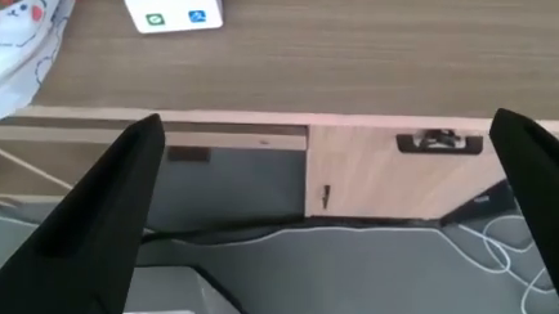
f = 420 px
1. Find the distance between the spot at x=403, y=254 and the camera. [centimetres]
112.5
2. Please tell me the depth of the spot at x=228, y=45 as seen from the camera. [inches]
18.7
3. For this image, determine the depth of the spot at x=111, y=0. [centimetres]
49.7
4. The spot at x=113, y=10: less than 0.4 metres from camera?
no
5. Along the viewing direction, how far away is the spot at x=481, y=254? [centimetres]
113.0
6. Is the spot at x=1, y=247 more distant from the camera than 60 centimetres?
yes
